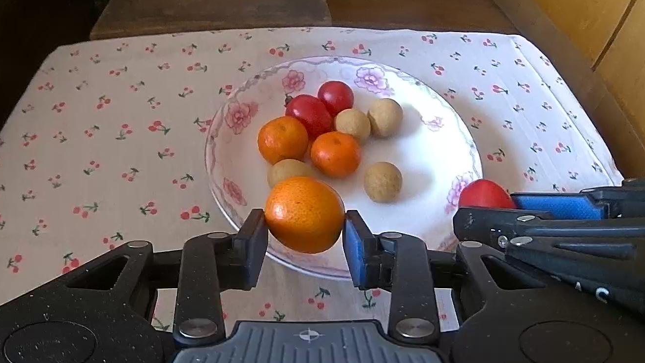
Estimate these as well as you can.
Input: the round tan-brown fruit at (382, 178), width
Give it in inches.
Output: For the round tan-brown fruit at (382, 178), the width is 1.0 inches.
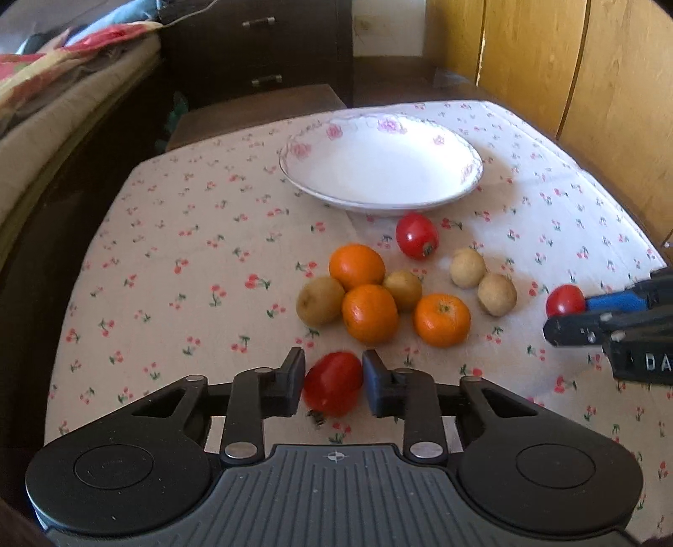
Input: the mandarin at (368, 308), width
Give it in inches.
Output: For the mandarin at (368, 308), the width is 1.2 inches.
